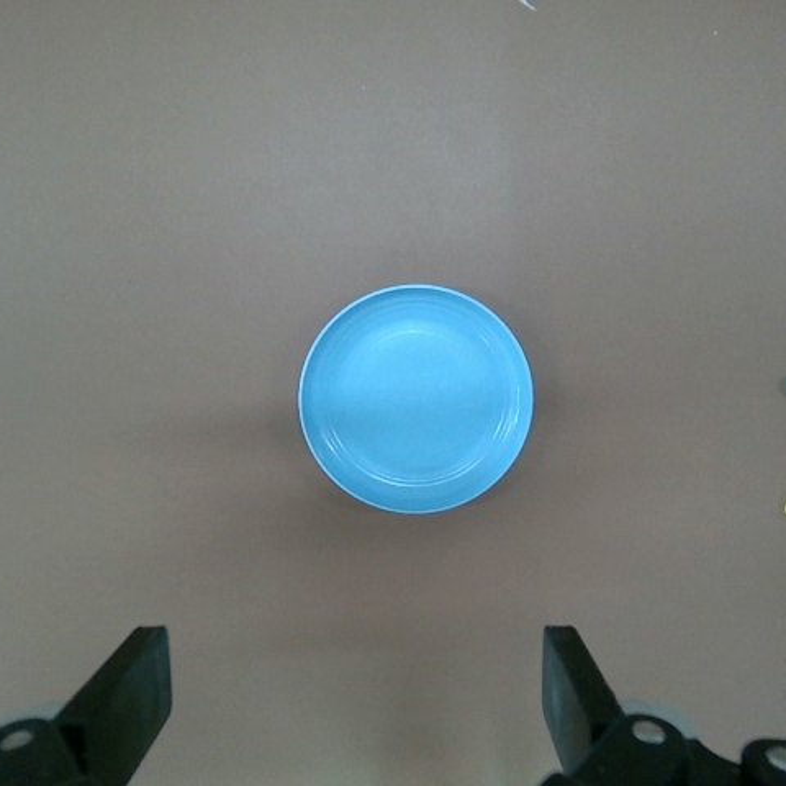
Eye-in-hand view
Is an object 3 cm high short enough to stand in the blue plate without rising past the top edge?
nope
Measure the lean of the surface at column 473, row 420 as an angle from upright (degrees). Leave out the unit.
85
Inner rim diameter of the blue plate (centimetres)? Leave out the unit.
18
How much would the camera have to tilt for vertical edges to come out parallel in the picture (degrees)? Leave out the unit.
80
